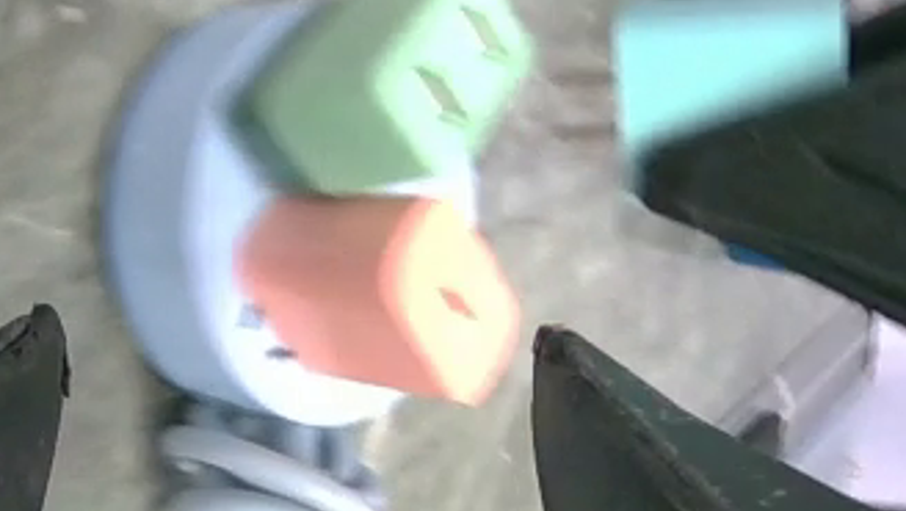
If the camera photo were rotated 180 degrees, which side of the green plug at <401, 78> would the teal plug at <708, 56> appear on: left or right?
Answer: Left.
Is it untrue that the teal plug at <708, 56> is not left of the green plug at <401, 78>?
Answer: No.
